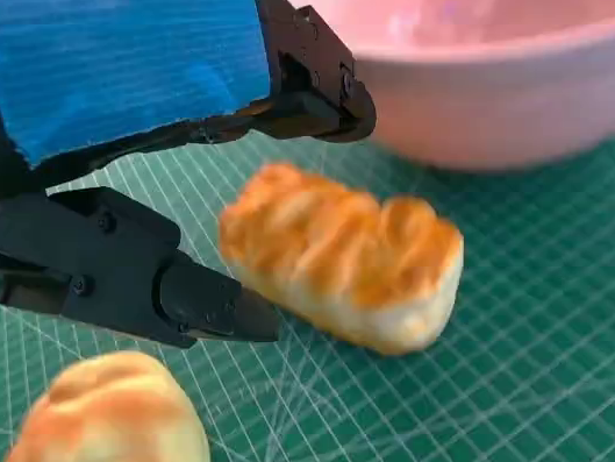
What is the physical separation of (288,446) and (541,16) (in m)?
0.274

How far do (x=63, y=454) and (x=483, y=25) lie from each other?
1.040 feet

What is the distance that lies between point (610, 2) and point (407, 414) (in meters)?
0.235

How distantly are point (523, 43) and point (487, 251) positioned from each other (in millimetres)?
94

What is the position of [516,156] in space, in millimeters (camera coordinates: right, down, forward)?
(86, -31, 193)

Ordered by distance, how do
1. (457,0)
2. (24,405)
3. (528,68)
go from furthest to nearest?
(457,0) → (24,405) → (528,68)

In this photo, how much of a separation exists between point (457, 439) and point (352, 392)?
40 mm

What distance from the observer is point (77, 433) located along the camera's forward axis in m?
0.142

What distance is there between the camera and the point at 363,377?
0.599 feet

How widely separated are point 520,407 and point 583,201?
10.6 cm

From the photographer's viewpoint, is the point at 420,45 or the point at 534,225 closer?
the point at 534,225

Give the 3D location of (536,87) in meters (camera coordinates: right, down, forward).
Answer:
(0.077, -0.048, 0.157)

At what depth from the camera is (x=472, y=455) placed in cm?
15.6

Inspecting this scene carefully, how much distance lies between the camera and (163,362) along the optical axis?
0.678 ft

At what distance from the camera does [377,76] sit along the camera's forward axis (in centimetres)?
17.1

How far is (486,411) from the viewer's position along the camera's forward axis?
165mm

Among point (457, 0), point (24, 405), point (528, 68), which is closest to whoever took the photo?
point (528, 68)

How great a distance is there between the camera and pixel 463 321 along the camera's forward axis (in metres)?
0.190

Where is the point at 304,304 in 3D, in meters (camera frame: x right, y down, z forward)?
(-0.002, 0.030, 0.186)

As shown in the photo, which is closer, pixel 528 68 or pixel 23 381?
pixel 528 68

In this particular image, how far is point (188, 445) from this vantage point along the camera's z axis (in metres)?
0.153

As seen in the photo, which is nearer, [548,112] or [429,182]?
[548,112]

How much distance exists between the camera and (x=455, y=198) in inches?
9.27
